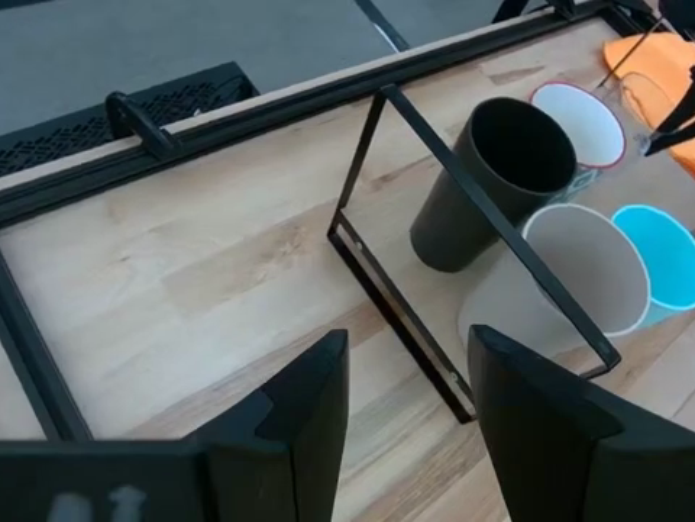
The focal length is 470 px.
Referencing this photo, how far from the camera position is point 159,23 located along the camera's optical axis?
1637 mm

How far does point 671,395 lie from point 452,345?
0.836 ft

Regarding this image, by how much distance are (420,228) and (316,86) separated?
218 mm

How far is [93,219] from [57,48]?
1.444 m

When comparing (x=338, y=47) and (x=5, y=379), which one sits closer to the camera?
(x=5, y=379)

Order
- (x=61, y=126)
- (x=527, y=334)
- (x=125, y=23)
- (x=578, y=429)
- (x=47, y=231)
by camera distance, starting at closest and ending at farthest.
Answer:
(x=578, y=429) < (x=527, y=334) < (x=47, y=231) < (x=61, y=126) < (x=125, y=23)

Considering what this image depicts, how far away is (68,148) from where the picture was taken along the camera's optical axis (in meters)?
0.713

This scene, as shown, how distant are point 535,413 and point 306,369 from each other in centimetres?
3.8

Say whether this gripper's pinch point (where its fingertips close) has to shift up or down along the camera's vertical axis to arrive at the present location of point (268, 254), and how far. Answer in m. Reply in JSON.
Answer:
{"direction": "up", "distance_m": 0.026}

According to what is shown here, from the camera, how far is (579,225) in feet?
0.972

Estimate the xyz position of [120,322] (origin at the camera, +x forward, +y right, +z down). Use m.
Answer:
(0.360, -0.171, 0.047)

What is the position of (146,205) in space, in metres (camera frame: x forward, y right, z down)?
(0.407, -0.171, -0.048)

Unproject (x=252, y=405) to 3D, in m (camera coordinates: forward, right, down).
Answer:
(0.068, -0.014, 0.021)

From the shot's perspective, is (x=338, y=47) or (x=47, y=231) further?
(x=338, y=47)

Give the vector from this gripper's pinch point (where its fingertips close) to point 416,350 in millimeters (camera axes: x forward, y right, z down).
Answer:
(287, 45, 55)

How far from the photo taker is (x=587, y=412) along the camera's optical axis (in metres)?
0.063

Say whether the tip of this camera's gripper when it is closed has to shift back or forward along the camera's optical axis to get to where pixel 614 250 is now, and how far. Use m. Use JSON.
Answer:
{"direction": "forward", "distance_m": 0.184}

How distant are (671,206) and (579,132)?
0.712 ft

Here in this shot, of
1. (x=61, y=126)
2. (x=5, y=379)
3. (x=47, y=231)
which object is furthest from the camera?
(x=61, y=126)

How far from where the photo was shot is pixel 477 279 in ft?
1.284

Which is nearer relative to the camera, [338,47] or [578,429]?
[578,429]

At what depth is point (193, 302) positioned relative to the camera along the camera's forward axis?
0.379m

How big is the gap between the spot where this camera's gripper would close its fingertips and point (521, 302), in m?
0.187

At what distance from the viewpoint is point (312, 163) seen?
1.528ft

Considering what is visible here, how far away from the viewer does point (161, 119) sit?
785 millimetres

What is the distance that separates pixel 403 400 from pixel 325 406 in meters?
0.323

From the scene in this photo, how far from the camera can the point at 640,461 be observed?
0.048 m
